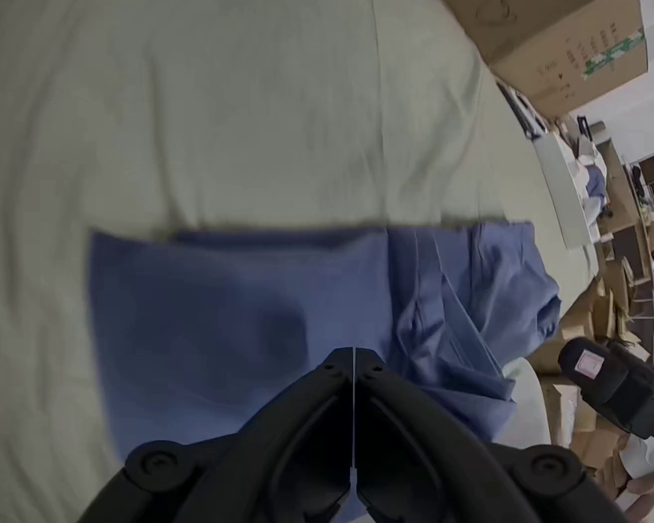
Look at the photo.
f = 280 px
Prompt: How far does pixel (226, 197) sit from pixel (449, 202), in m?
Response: Just about 0.220 m.

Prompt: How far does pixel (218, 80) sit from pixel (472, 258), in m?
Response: Just about 0.259 m.

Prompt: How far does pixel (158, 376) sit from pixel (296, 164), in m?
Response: Just about 0.160 m.

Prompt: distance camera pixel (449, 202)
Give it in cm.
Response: The camera is 27.2 cm from pixel (449, 202).

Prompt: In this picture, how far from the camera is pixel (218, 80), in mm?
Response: 174 mm from the camera.

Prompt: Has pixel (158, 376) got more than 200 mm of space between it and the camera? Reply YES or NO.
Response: NO.

